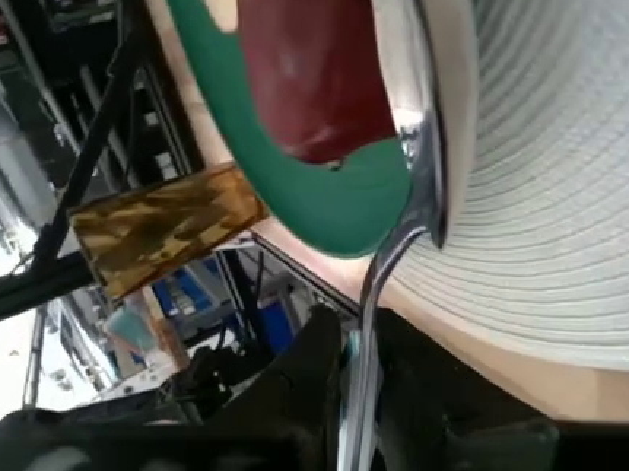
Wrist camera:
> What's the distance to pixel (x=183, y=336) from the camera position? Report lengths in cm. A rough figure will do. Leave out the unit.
260
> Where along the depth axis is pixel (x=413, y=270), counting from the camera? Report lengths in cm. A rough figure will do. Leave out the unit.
27
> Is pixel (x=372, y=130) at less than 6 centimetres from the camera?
No
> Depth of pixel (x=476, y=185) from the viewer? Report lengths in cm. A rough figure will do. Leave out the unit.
19
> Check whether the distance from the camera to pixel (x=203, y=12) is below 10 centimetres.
No
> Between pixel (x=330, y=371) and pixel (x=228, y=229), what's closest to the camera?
pixel (x=330, y=371)
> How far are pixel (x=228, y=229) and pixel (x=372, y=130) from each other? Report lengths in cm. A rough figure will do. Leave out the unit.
32
